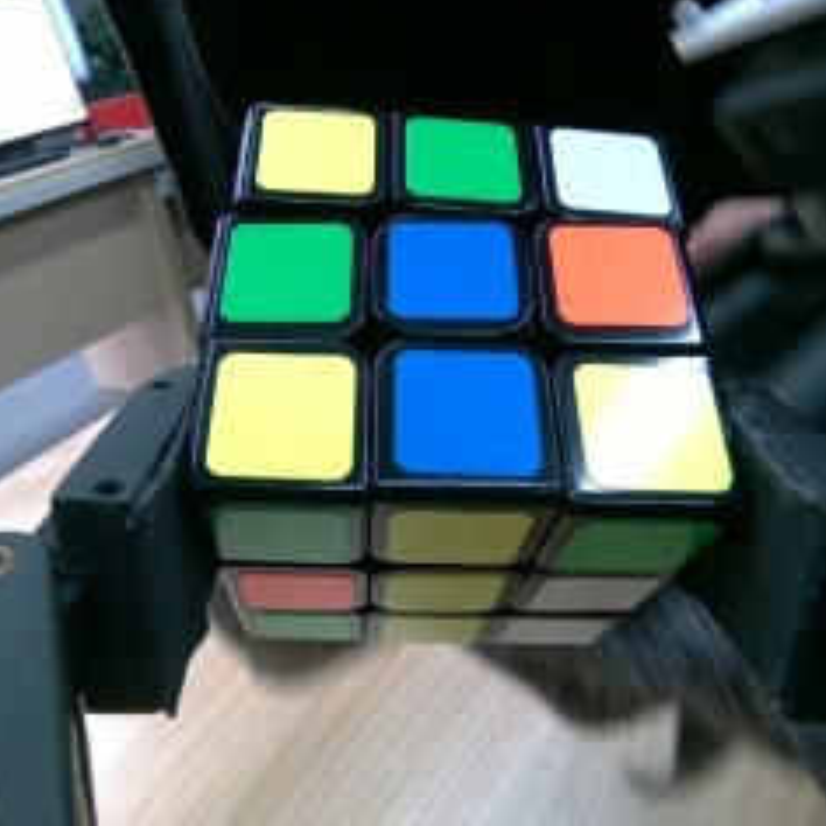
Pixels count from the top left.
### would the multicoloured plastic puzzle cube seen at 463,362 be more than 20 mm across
Yes.

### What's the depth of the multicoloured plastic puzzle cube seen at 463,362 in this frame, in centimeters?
Approx. 8 cm.

